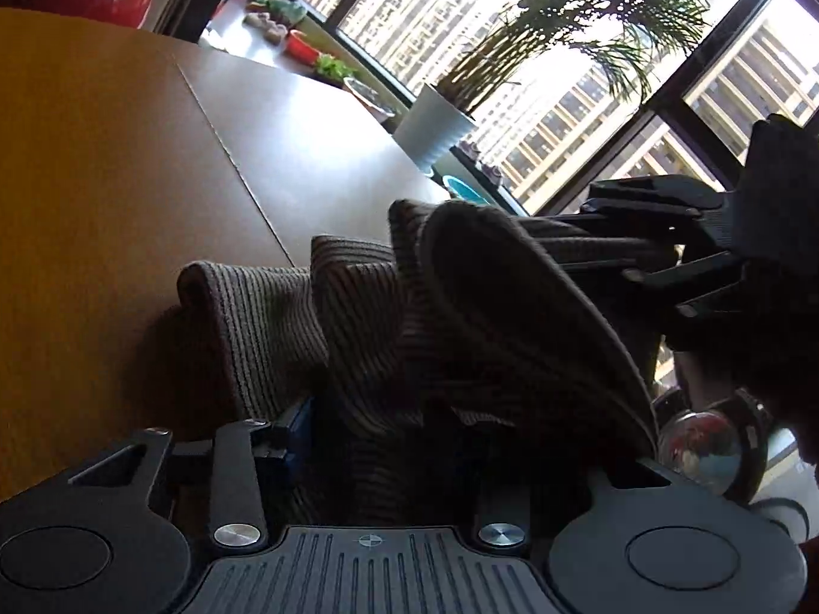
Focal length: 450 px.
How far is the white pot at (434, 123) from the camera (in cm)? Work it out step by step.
Real size ≈ 25.3 cm
Edge pixels: (407, 114), (450, 148)
Apparent size = √((450 − 407)² + (148 − 114)²) = 55 px
Distance = focal length × real size ÷ apparent size = 450 × 25.3 ÷ 55 = 207.0 cm
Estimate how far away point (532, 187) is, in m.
2.109
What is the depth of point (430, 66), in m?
2.399
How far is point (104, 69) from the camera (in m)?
0.234
